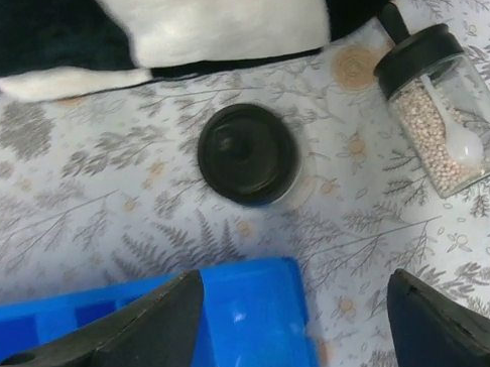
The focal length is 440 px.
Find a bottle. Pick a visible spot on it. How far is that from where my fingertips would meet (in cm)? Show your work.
Where the fingertips would meet: pixel (293, 279), depth ≈ 14.9 cm
Bottle: pixel (254, 160), depth ≈ 26.0 cm
Forward = object depth - fingertip depth = 26.0 - 14.9 = 11.1 cm
Right of the fingertips ≈ -2.4 cm
Down from the fingertips ≈ -5.7 cm
Total distance = √(forward² + right² + down²) = √(11.1² + (-2.4)² + (-5.7)²) = 12.7 cm
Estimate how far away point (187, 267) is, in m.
0.38
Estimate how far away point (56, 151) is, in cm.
40.1
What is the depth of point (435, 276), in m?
0.35
